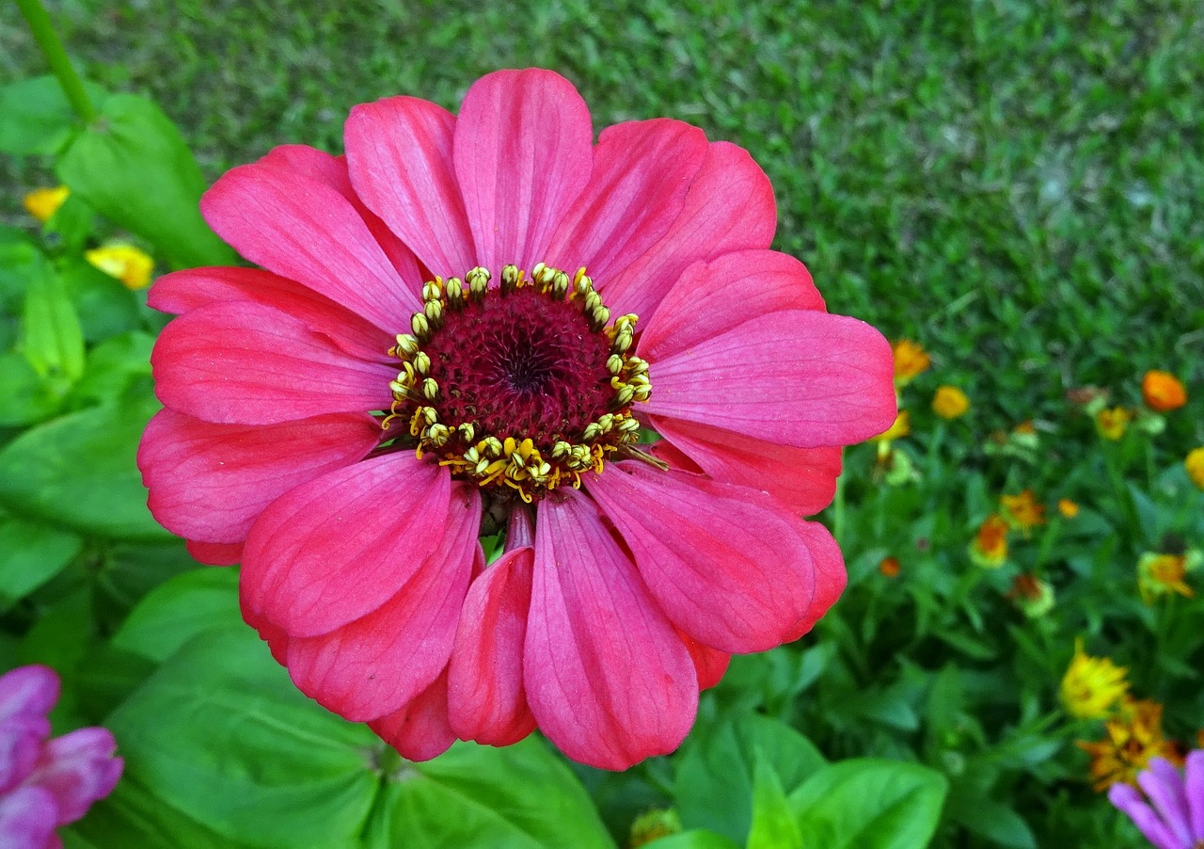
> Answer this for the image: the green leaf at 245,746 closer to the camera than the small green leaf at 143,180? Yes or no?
Yes
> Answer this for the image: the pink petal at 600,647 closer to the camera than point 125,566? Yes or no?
Yes
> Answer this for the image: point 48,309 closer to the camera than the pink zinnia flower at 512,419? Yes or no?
No
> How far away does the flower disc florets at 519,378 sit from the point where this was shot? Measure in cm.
13.5 cm
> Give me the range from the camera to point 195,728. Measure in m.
0.149 m
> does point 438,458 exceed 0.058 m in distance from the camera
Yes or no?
Yes
